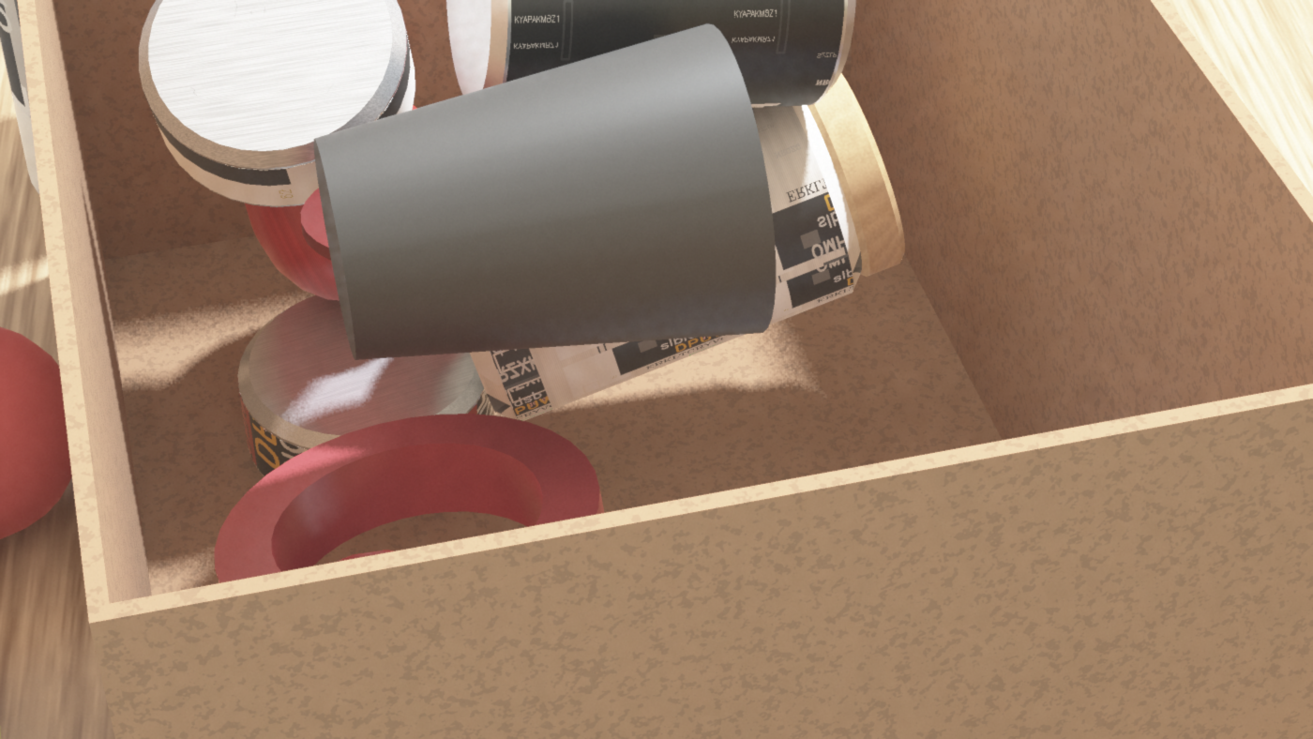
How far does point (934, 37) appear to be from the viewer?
2.815 feet

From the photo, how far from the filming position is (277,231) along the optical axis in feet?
2.696

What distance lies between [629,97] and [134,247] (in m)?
0.341

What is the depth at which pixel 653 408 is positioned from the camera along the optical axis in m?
0.873

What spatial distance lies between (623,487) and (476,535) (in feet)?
0.174

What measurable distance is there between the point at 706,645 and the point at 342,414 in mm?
291

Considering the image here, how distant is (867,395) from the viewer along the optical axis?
87.8cm

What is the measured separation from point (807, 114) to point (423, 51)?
0.187 metres

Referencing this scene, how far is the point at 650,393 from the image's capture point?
34.60 inches

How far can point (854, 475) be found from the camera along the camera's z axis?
1.757ft

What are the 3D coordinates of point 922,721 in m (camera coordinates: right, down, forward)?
(0.063, 0.084, 0.593)

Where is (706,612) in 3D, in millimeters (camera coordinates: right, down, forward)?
(11, 53, 549)

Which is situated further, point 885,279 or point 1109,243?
point 885,279

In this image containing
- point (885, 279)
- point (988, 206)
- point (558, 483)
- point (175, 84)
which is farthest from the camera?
point (885, 279)

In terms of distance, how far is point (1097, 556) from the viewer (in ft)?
1.870

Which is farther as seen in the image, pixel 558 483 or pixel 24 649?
pixel 24 649

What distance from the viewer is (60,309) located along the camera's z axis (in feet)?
1.895

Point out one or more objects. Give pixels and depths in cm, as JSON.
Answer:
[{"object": "cup", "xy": [557, 209], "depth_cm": 64.4}]
